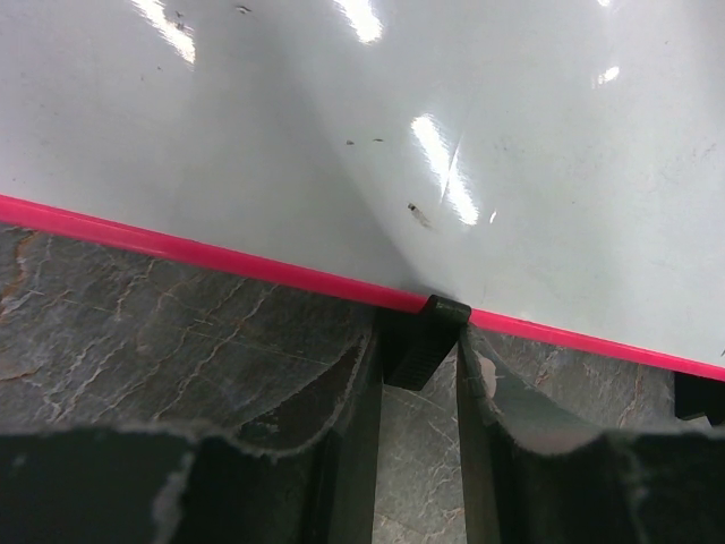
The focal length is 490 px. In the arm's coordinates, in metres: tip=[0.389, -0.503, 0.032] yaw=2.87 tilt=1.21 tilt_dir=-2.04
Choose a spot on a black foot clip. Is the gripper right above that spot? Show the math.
Black foot clip: at (723, 401)
Where the gripper would land: (419, 334)
Error right in the image ≈ 0.147 m
Error up in the image ≈ -0.020 m
Image right, in the arm's axes = (cos(yaw), sin(yaw)) = (cos(2.87), sin(2.87)) = (-0.963, 0.268)
Image up, in the arm's axes = (-sin(yaw), cos(yaw)) = (-0.268, -0.963)
Move = error right · image right + error up · image up = 0.147 · (-0.963, 0.268) + (-0.020) · (-0.268, -0.963) = (-0.136, 0.059) m
Goal = tip + move = (0.389, -0.503) + (-0.136, 0.059) = (0.253, -0.444) m
Distance to move = √((-0.136)² + 0.059²) = 0.148 m
Lined up (within 0.02 m)? 0.148 ≥ 0.02, so no
